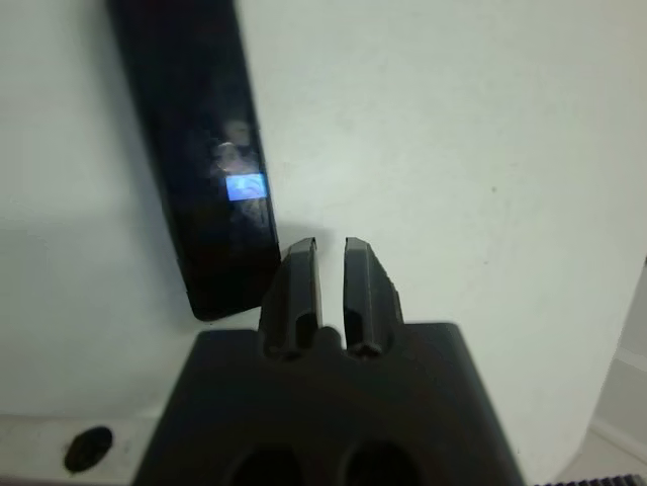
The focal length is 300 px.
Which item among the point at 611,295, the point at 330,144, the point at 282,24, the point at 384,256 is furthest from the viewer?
the point at 611,295

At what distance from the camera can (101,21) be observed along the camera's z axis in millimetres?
75

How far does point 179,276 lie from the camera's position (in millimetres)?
106

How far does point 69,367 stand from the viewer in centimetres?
9.7

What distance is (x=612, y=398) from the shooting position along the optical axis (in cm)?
196.7

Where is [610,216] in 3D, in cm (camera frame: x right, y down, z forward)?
(27.1, -4.3, 28.9)

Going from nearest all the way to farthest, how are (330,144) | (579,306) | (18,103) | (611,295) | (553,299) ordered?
(18,103)
(330,144)
(553,299)
(579,306)
(611,295)

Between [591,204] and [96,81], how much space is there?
1.107 ft

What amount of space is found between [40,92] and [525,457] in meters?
0.546

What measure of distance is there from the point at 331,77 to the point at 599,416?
287.7 centimetres

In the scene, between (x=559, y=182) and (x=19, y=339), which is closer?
(x=19, y=339)

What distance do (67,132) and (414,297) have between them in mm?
157

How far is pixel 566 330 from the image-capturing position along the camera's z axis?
1.053ft

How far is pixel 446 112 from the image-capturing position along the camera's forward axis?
138mm

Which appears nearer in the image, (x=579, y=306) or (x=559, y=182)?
(x=559, y=182)

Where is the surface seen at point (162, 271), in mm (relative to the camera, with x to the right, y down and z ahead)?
(-59, 4, 102)

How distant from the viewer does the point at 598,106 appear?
214 mm

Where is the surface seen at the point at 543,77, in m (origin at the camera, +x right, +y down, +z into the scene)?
(0.120, -0.104, 0.169)

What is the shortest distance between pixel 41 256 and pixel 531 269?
0.279 metres

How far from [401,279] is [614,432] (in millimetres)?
2810

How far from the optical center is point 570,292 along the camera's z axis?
0.960 ft

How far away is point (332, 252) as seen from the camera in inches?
5.07

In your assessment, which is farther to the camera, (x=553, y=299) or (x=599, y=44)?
(x=553, y=299)
